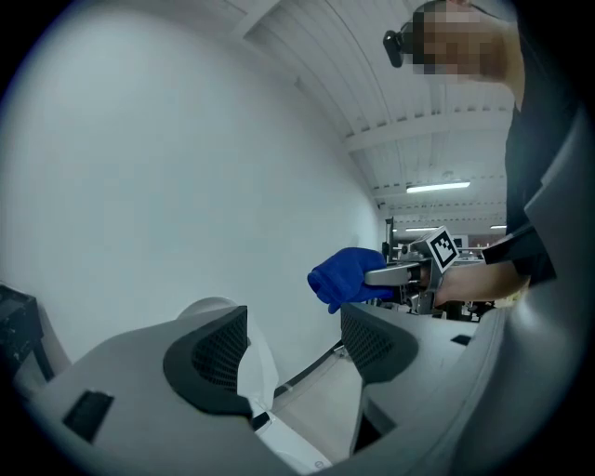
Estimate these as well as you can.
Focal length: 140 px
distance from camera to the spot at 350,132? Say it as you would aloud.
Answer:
one hundred fifty-seven centimetres
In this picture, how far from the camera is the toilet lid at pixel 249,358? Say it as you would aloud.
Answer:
forty-two centimetres
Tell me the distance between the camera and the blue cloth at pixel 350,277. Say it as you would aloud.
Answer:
twenty-one centimetres
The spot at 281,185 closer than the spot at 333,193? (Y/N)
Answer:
Y
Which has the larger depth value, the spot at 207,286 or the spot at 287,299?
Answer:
the spot at 287,299
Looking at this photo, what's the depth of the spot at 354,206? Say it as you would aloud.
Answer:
one hundred seventy-two centimetres
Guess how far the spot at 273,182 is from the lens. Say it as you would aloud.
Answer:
seventy-one centimetres
